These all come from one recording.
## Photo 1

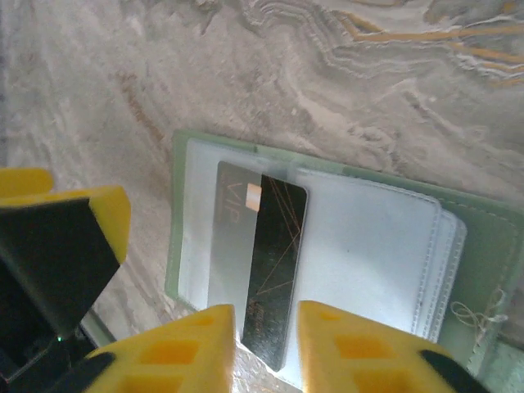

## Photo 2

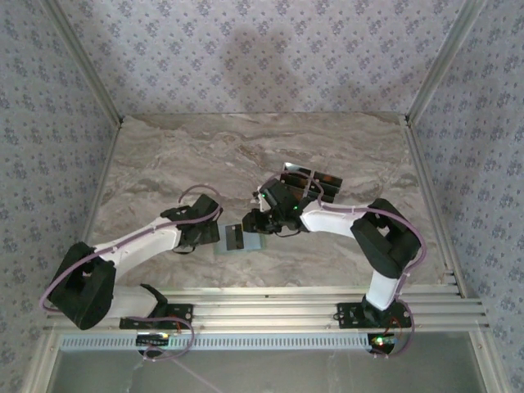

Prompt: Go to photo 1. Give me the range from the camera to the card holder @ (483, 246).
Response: 9.6 cm

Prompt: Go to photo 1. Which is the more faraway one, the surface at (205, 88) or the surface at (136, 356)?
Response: the surface at (205, 88)

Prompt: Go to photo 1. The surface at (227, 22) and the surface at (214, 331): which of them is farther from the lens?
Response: the surface at (227, 22)

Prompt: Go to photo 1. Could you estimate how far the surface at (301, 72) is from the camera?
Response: 13.1 cm

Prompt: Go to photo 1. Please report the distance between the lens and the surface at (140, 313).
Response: 24.5 cm

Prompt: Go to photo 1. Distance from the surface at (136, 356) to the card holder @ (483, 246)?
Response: 9.9 cm

